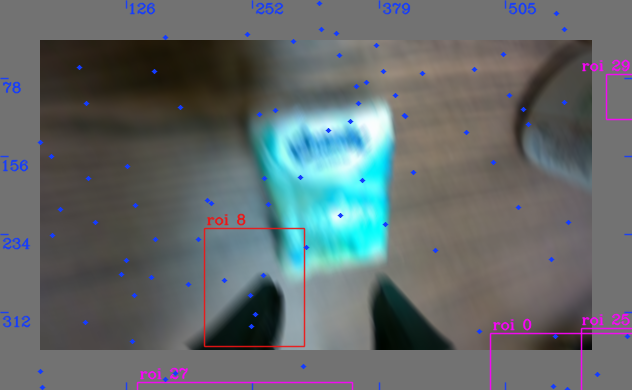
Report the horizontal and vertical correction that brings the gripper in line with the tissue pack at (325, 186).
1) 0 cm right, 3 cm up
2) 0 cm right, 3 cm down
1) 0 cm right, 3 cm up
